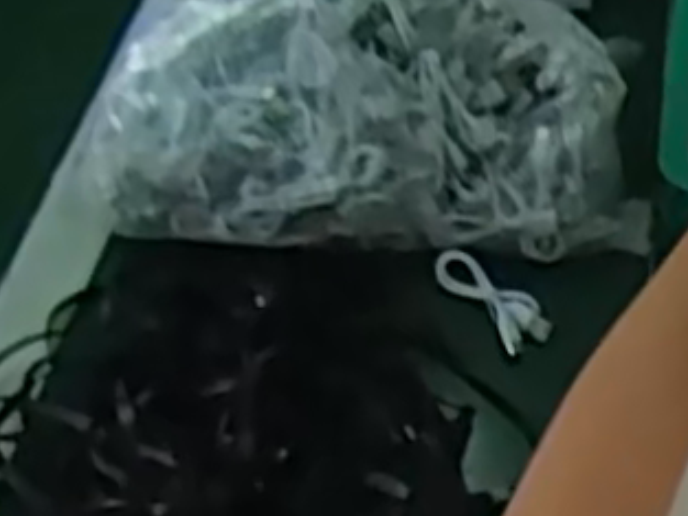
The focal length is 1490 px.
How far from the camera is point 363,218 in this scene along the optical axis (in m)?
0.80

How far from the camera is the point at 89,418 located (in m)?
0.71

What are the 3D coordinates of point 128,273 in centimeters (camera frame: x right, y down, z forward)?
(-11.4, 0.8, 79.6)

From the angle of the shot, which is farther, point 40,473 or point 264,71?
point 264,71

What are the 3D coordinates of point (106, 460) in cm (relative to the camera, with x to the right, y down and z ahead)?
(-10.7, 9.1, 68.2)

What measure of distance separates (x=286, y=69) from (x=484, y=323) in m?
0.17

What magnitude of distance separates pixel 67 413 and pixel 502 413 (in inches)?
8.43

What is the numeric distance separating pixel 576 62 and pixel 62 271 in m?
0.31

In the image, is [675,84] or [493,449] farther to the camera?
[675,84]

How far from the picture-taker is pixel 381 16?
85.3cm

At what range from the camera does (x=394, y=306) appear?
798 millimetres

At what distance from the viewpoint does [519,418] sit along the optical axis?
0.75m

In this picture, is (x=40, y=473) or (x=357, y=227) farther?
(x=357, y=227)

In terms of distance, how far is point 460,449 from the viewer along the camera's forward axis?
736mm

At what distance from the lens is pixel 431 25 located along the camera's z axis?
0.87 meters

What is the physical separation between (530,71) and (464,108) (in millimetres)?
51

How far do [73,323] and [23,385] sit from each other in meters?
0.04

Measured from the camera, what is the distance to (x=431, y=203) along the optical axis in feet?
2.64

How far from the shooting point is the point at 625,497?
400 millimetres

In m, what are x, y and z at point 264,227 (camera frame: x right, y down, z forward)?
(-0.042, -0.016, 0.800)

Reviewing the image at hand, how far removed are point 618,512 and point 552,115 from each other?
453 millimetres
